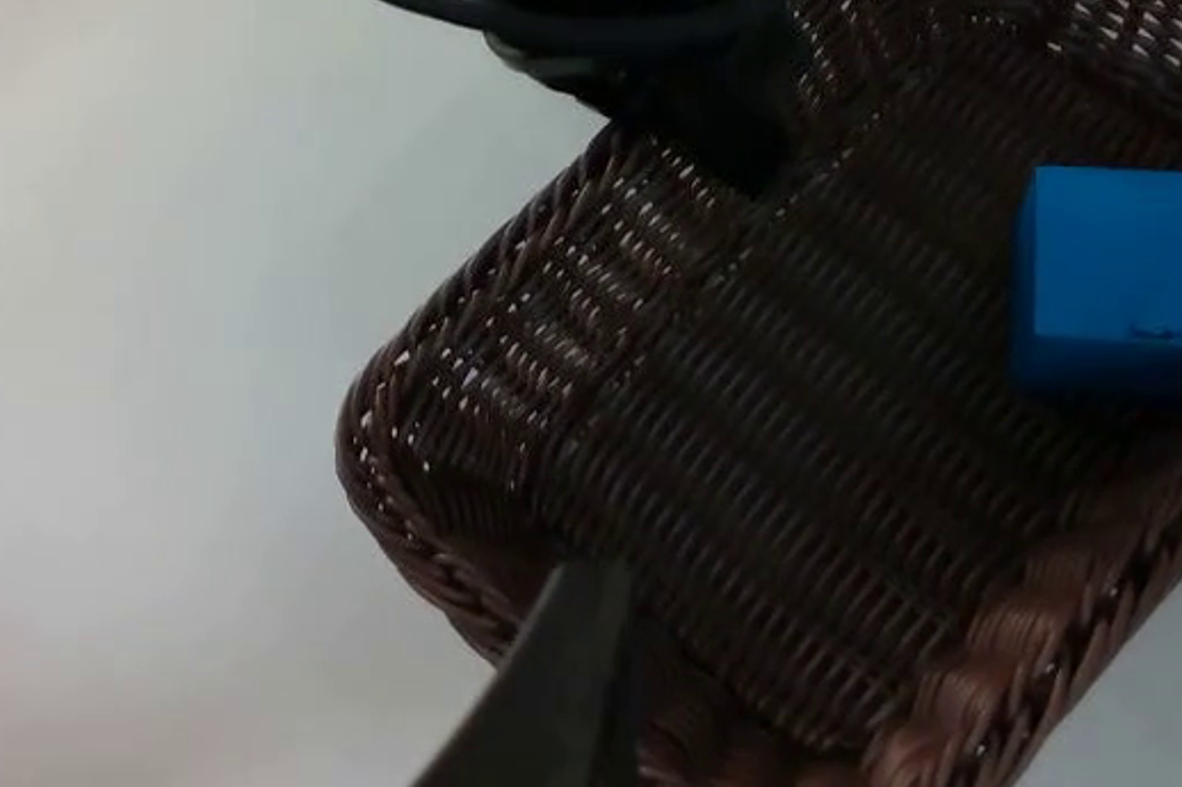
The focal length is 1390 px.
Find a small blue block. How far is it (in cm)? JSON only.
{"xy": [1126, 290], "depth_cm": 36.6}
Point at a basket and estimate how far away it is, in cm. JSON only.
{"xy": [893, 557], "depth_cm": 40.2}
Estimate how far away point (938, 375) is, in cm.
42.1
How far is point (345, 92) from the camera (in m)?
0.501
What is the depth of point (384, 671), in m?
0.419
